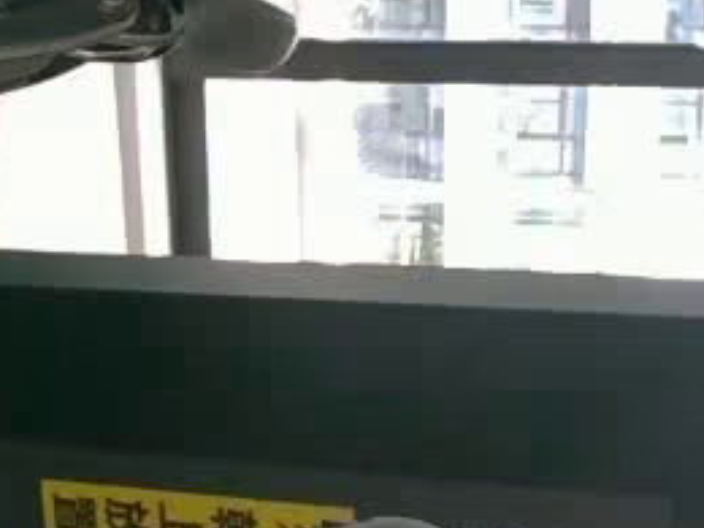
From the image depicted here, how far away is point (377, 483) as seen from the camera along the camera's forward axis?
11.76 inches

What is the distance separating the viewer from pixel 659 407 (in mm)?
278

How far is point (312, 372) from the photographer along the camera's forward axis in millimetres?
296

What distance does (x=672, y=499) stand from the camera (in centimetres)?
28.2

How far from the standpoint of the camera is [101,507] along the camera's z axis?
1.043 feet

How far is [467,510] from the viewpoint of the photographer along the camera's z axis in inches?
11.62

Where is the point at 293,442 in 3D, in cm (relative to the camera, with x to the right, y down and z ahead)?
(-1.5, 4.6, 30.1)

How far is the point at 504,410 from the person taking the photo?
11.28 inches

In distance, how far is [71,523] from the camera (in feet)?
1.054

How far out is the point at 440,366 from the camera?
28.8 centimetres
